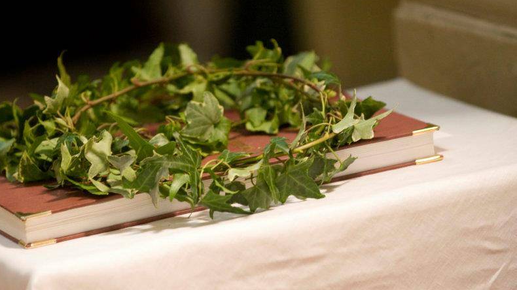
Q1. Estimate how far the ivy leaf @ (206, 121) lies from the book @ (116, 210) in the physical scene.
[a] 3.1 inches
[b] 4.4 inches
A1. [b]

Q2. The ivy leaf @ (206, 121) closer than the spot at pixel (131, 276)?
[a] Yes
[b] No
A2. [b]

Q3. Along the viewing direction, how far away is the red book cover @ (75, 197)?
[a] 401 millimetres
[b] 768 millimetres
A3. [b]

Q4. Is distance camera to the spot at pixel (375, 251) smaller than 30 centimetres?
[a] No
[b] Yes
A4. [a]

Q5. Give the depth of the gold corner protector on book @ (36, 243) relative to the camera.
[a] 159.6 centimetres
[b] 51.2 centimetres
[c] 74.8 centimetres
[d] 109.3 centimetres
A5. [c]

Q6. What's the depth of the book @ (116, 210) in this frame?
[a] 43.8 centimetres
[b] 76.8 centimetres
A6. [b]

